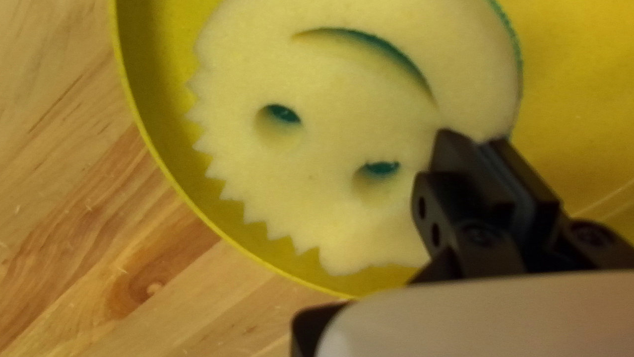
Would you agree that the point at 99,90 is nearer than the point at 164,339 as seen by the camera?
Yes

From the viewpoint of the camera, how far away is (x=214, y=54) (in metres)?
0.143

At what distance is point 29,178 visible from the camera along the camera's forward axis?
231 millimetres

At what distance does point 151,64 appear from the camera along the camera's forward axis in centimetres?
19.0

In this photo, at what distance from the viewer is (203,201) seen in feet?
0.696

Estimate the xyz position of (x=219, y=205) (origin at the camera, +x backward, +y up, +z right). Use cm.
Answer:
(-21.6, -1.1, -4.1)

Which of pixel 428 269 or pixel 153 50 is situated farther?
pixel 153 50

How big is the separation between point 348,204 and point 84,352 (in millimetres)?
218

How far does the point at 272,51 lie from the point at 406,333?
0.296ft

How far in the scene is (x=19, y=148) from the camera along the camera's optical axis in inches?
8.72

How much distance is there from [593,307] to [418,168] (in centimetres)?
8.3

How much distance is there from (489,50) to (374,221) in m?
0.061

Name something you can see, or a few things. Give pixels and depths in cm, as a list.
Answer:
- yellow plate [606,61]: 21.5 cm

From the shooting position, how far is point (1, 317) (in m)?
0.279

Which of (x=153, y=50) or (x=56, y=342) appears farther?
(x=56, y=342)

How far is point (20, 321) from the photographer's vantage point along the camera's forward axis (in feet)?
0.924

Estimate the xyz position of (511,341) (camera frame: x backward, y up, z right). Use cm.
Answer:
(-7.3, -2.1, 2.5)

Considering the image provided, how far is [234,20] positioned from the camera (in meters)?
0.137
